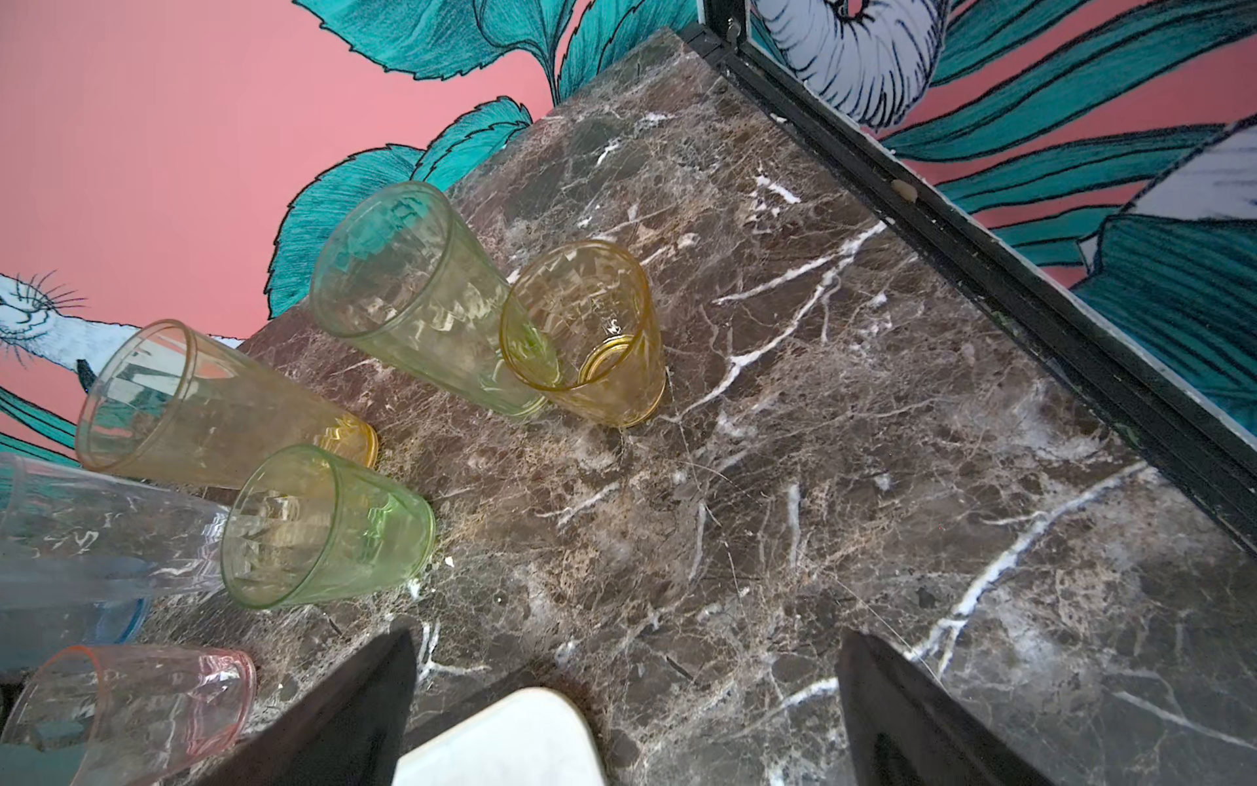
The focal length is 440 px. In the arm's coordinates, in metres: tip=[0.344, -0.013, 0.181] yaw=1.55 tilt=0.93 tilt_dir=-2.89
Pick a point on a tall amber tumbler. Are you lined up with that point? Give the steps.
Tall amber tumbler: at (609, 374)
Where the gripper would land, going straight down: (723, 631)
Error right in the image: about -0.032 m
Error up in the image: about 0.106 m
Image right, in the arm's axes = (cos(yaw), sin(yaw)) = (cos(1.55), sin(1.55)) = (0.021, 1.000)
Image up, in the arm's axes = (-sin(yaw), cos(yaw)) = (-1.000, 0.021)
Move = error right * image right + error up * image up = -0.032 * (0.021, 1.000) + 0.106 * (-1.000, 0.021) = (-0.107, -0.030) m
Goal = tip + move = (0.344, -0.013) + (-0.107, -0.030) = (0.237, -0.043) m
Distance to move = sqrt((-0.107)^2 + (-0.030)^2) = 0.111 m
Lined up (within 0.02 m)? 0.111 >= 0.02, so no
